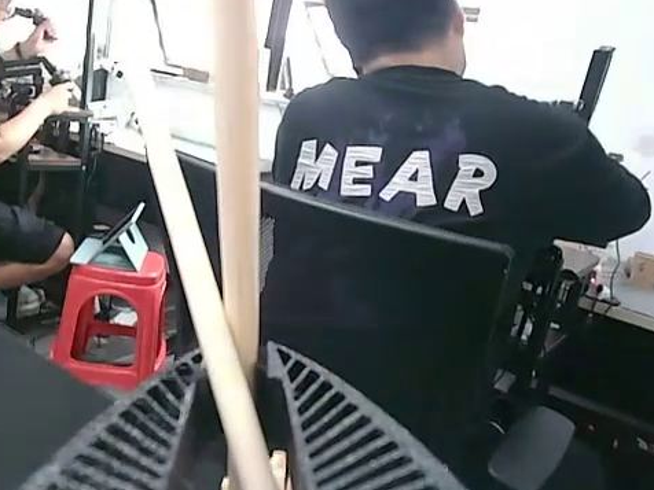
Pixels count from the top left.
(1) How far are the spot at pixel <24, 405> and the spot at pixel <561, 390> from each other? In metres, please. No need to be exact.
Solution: about 1.30 metres
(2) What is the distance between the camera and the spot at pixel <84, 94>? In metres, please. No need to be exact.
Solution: about 1.92 metres
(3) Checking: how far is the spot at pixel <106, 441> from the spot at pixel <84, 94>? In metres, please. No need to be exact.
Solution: about 2.03 metres
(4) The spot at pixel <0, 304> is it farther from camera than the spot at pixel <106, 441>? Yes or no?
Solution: yes
